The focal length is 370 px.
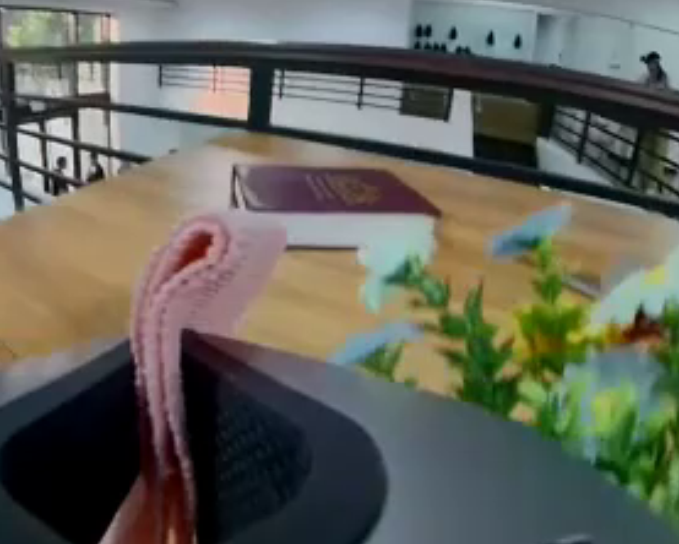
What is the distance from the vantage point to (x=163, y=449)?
0.101 m

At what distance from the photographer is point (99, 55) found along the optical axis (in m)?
0.895

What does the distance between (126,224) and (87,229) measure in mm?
46

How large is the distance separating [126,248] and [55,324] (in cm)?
12.5

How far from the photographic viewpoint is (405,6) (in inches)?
200.73

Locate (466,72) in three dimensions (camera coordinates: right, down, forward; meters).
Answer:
(0.293, -0.388, 0.751)

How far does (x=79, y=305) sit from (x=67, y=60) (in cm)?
126.7

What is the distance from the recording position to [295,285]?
357 mm

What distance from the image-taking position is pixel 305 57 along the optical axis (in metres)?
0.790

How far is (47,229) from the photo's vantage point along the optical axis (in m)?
0.317

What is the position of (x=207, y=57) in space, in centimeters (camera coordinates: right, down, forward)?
(-31.7, -56.6, 83.6)

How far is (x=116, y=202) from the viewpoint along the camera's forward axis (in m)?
0.407

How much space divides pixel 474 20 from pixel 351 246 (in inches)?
282.51

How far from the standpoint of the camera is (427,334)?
339 millimetres

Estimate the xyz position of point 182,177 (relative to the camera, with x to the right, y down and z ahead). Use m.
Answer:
(-0.230, -0.138, 0.518)

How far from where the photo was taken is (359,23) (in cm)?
529.2

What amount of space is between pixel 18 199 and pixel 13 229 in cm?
151.9
